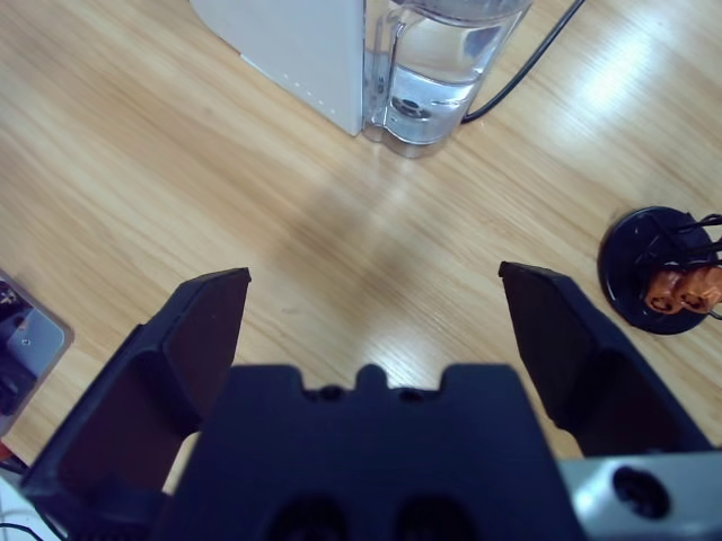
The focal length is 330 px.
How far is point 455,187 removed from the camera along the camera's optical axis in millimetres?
290

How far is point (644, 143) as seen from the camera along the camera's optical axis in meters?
0.299

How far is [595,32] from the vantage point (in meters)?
0.306

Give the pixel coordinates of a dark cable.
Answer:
[534, 61]

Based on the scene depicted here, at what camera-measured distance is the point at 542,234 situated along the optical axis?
290 millimetres

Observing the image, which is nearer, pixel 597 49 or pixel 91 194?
pixel 91 194

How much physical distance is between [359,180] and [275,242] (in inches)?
3.49

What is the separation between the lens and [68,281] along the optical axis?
271 millimetres

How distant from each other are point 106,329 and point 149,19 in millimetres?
275

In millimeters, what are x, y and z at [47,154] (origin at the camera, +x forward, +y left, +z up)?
(278, 276, 113)

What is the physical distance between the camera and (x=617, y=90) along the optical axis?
302mm

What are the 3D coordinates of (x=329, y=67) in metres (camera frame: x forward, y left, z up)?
(0.218, 0.026, 0.143)

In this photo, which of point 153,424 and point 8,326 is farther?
point 8,326

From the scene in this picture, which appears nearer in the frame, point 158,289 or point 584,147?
point 158,289

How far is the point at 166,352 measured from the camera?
0.071 m

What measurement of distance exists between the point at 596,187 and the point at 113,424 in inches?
14.11

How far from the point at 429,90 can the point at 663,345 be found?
0.948ft

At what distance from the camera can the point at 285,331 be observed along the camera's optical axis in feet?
0.905
